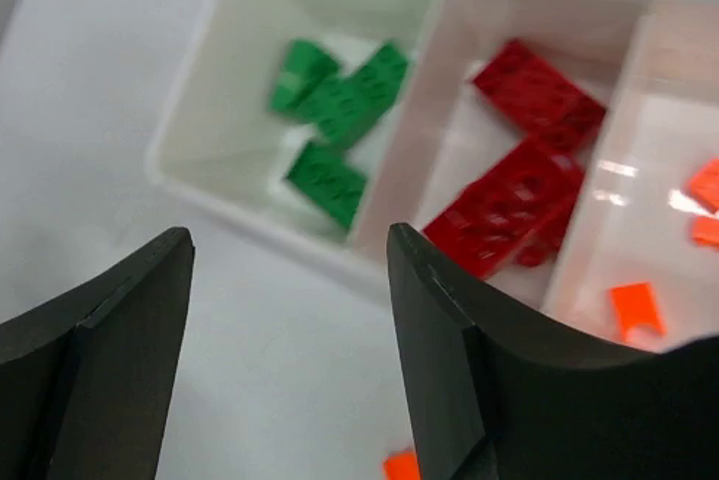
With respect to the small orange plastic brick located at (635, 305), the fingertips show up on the left side of the frame.
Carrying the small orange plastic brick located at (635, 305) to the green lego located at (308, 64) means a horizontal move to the left in the frame.
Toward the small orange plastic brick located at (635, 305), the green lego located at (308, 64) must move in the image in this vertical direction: down.
